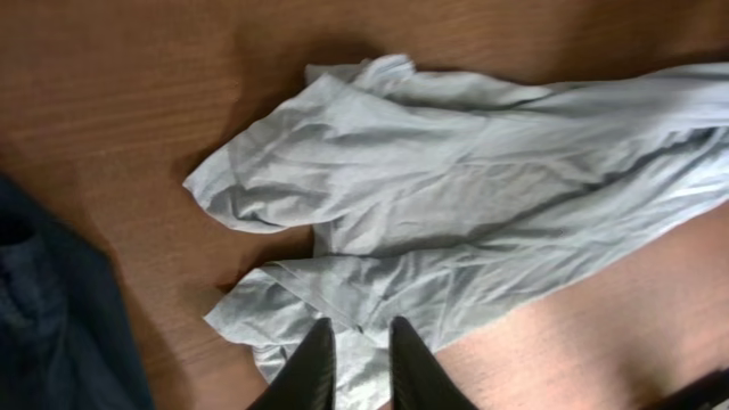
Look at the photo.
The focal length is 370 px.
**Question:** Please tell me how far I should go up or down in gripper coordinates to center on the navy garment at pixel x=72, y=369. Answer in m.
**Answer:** down 0.11 m

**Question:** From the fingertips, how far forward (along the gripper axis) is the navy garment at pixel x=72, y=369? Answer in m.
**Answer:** 0.08 m

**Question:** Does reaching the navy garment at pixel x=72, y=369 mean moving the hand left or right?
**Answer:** left

